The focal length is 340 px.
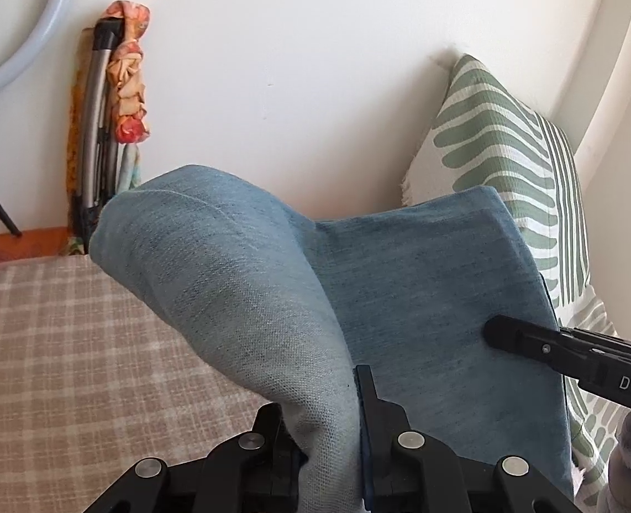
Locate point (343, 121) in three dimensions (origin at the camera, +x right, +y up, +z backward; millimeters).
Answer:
(46, 229, -546)

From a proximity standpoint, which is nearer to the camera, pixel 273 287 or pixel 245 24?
pixel 273 287

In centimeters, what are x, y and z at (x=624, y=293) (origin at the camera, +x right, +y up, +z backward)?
(115.5, -10.6, -88.0)

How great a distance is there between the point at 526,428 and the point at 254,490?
0.15 m

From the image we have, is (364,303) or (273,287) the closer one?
(273,287)

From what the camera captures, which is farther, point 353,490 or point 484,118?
point 484,118

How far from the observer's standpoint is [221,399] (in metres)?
0.29

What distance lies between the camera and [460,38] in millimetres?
516

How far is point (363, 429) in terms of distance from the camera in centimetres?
7.9

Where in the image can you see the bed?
(34,362)

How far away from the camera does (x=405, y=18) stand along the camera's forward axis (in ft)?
1.49

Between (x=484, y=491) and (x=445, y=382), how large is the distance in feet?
0.34

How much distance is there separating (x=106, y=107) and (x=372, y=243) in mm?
338

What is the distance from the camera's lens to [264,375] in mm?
75

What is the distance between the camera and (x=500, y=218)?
7.05 inches

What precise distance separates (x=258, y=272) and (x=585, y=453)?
55.6 cm

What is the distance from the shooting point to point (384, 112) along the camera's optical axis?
1.869 feet

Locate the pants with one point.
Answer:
(250, 274)

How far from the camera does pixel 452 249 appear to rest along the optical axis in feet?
0.61
